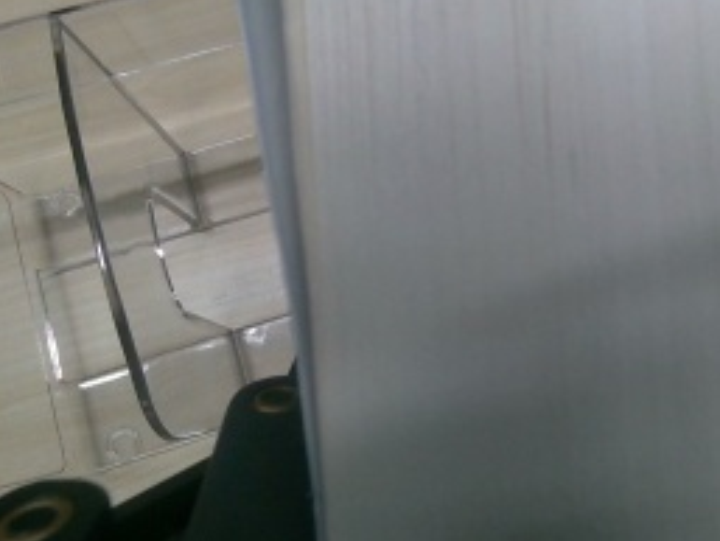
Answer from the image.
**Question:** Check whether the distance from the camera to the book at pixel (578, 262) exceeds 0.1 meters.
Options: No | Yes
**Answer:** No

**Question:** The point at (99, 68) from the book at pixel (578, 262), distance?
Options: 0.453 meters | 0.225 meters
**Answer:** 0.225 meters

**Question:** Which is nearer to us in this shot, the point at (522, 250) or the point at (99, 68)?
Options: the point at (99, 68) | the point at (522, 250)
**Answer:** the point at (522, 250)

